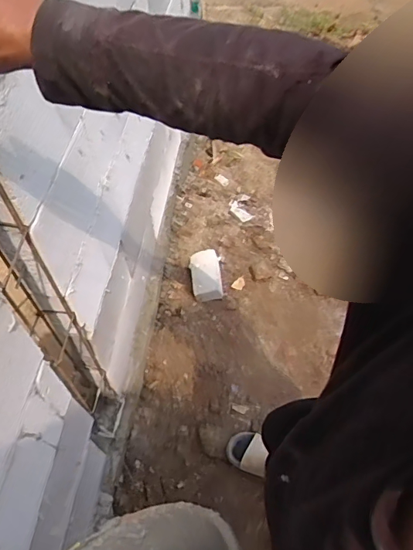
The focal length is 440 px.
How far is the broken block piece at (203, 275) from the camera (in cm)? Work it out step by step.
Edges: (202, 250), (210, 301)
True size: about 19.4 cm
Size in the image = sqrt((210 - 202)^2 + (301 - 250)^2) = 52 px
Distance from the camera = focal length * true size / size in the image = 440 * 19.4 / 52 = 164.2 cm
